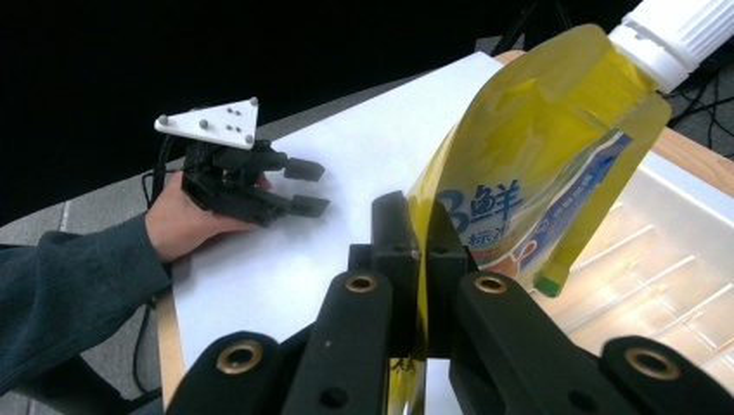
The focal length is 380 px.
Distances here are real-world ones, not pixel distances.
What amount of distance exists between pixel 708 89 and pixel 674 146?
5.011 ft

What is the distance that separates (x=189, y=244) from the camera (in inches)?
14.20

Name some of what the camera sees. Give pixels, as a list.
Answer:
- white cap (679, 31)

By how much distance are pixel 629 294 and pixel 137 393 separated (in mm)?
1195

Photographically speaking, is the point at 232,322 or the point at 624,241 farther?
the point at 232,322

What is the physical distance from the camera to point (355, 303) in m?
0.066

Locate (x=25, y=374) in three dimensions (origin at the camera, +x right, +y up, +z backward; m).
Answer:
(-0.305, -0.150, -0.335)

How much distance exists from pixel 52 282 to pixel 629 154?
0.430 metres

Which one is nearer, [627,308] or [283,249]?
[627,308]

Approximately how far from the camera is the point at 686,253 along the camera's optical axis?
0.250m

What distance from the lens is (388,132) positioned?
1.578ft

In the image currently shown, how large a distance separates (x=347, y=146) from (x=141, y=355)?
1.001m

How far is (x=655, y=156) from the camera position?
1.235 ft

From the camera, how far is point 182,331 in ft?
1.143

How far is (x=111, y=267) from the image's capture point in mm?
340

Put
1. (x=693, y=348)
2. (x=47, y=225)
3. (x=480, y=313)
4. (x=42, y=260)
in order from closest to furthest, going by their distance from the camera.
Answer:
(x=480, y=313) → (x=693, y=348) → (x=42, y=260) → (x=47, y=225)

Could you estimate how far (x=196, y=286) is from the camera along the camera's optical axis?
1.239ft

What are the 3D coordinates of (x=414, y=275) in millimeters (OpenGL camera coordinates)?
(10, -15, -80)
